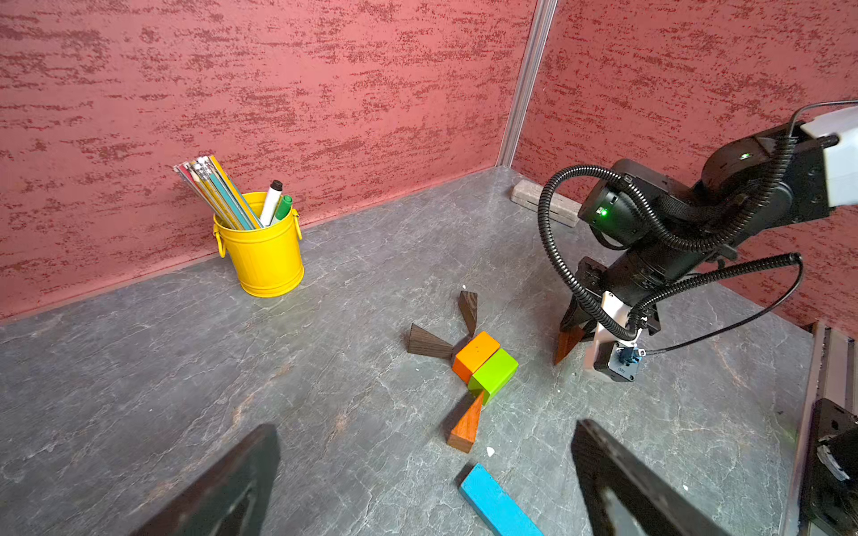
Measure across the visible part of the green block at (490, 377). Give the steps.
Real size: about 6.5 cm
Endpoints: (474, 394), (511, 357)
Size in the image = sqrt((511 - 474)^2 + (394 - 357)^2) = 52 px
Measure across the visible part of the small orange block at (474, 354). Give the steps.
Real size: about 6.5 cm
Endpoints: (457, 374), (491, 336)
Size in the image = sqrt((491 - 457)^2 + (374 - 336)^2) = 51 px
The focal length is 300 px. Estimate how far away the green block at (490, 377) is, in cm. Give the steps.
Depth = focal length * real size / size in the image = 300 * 6.5 / 52 = 37.5 cm
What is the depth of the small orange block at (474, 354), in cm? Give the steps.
Depth = focal length * real size / size in the image = 300 * 6.5 / 51 = 38.2 cm
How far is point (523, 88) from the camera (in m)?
0.81
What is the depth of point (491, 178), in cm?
83.0
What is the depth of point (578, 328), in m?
0.43
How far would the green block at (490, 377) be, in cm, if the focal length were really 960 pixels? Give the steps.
Depth = focal length * real size / size in the image = 960 * 6.5 / 52 = 120.0 cm
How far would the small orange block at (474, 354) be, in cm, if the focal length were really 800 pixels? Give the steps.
Depth = focal length * real size / size in the image = 800 * 6.5 / 51 = 102.0 cm
